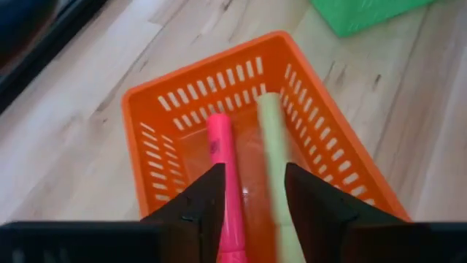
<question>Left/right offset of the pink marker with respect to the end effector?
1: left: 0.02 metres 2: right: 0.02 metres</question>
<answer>1</answer>
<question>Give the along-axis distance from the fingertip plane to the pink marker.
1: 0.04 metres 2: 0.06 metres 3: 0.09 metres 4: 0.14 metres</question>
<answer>2</answer>
